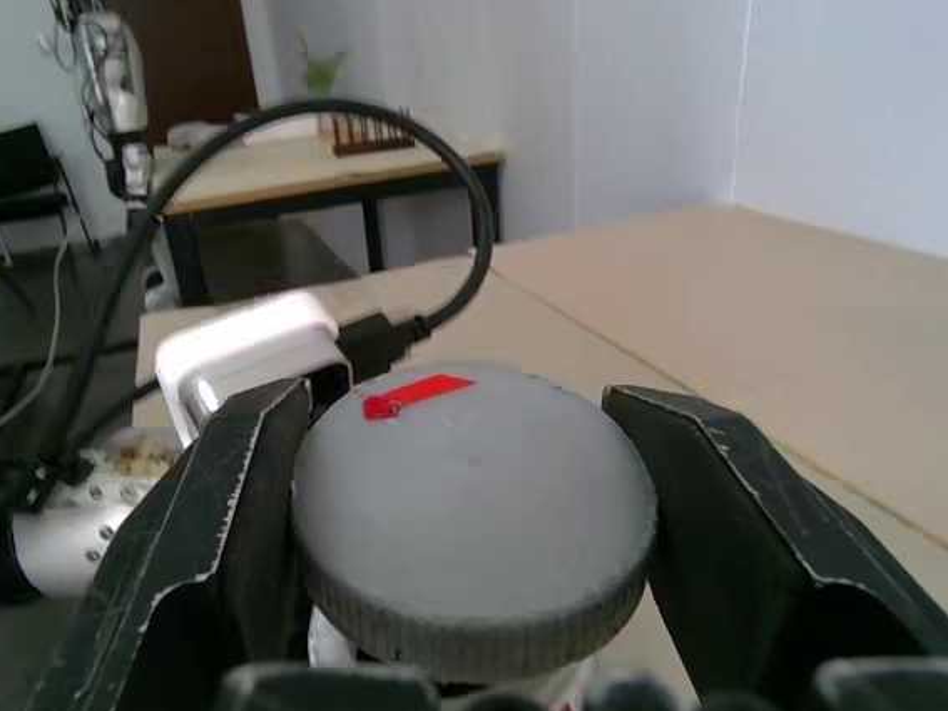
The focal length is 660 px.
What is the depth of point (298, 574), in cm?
8.1
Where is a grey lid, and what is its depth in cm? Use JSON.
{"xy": [475, 529], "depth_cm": 7.5}
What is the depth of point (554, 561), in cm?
7.2
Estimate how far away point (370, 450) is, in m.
0.086
